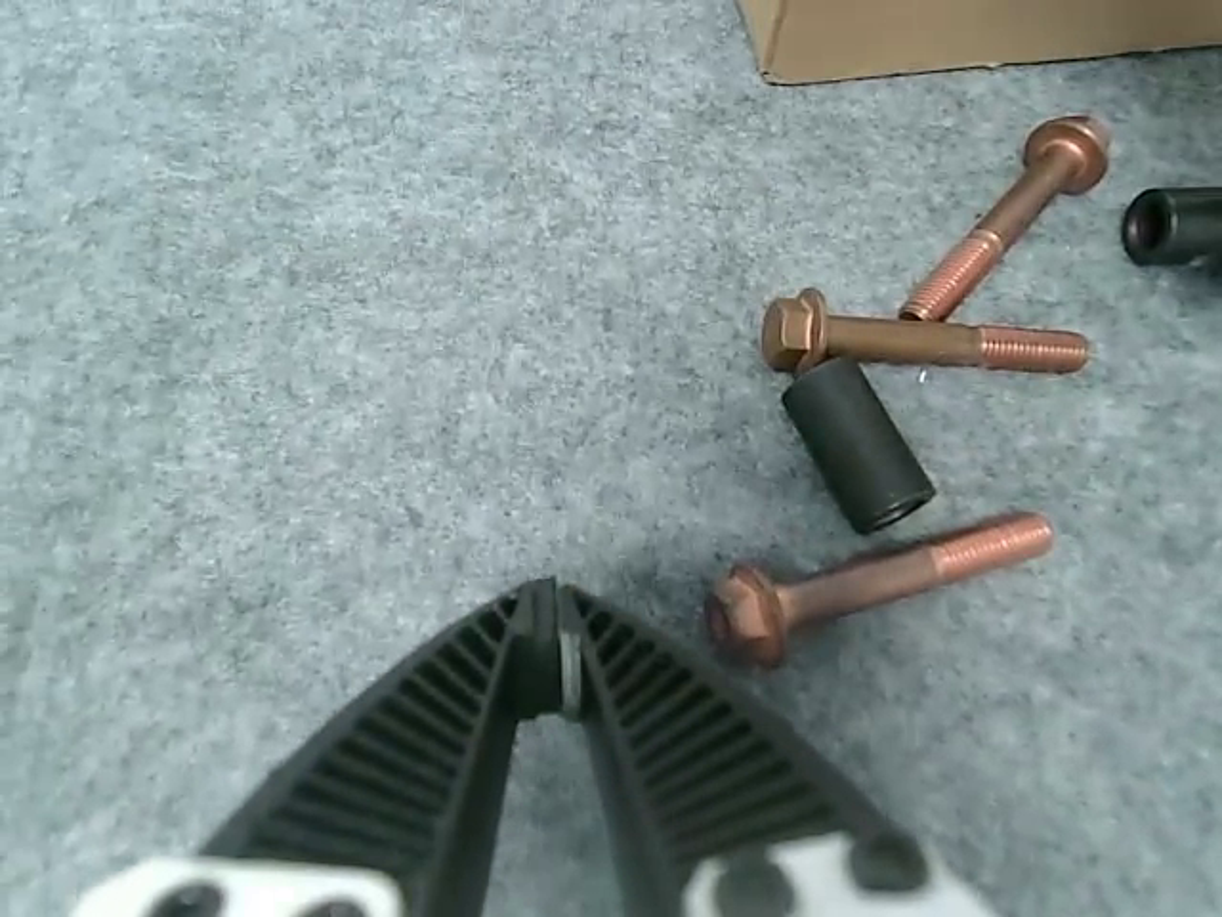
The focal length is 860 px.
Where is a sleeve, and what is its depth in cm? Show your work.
Position in the image: (860, 444)
Opposite edges: (814, 370), (898, 518)
Apparent size = sqrt((898 - 814)**2 + (518 - 370)**2) = 170 px
Real size ~ 3.5 cm
Depth = focal length * real size / apparent size = 860 * 3.5 / 170 = 17.7 cm
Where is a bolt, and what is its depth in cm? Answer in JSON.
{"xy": [879, 574], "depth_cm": 17.0}
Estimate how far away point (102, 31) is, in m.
0.23
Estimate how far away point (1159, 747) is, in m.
0.17
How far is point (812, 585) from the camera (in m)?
0.17
